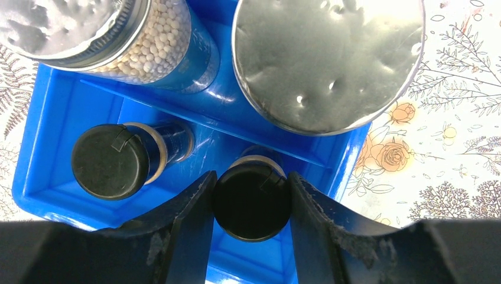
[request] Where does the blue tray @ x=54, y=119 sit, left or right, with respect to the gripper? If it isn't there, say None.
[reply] left
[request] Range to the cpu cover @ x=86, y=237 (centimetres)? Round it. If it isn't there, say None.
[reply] None
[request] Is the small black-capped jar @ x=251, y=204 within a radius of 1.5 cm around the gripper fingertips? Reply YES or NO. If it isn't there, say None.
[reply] NO
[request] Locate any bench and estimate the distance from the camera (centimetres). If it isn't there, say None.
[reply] None
